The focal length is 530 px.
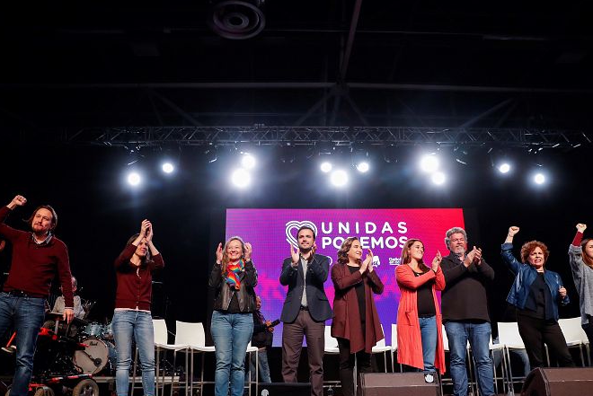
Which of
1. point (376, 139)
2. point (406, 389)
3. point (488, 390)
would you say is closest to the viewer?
point (406, 389)

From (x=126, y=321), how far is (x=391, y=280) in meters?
5.27

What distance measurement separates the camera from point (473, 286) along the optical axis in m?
4.51

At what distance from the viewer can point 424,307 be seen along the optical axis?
448 cm

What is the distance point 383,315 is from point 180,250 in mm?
3670

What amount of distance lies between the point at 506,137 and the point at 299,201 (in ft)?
11.9

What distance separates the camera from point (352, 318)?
4.44 m

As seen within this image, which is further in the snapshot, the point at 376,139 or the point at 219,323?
the point at 376,139

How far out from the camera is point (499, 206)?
32.0 feet

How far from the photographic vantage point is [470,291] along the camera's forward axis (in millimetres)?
4484

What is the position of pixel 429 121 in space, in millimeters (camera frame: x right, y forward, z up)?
(2409, 9591, 1383)

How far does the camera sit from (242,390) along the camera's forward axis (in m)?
4.41

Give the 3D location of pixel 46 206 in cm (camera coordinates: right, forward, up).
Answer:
(-194, 401, -7)

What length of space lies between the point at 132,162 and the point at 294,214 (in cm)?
284

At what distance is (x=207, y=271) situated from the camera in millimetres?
9070

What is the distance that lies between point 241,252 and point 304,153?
4.34 metres

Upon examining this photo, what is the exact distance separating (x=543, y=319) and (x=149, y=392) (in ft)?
11.0

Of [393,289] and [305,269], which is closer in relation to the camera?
[305,269]

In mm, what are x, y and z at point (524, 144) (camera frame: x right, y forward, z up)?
(3553, 8339, 844)

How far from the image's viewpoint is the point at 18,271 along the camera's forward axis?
3.75m

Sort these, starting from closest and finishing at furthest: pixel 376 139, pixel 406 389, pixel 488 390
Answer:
pixel 406 389, pixel 488 390, pixel 376 139

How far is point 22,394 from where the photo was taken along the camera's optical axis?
362 centimetres
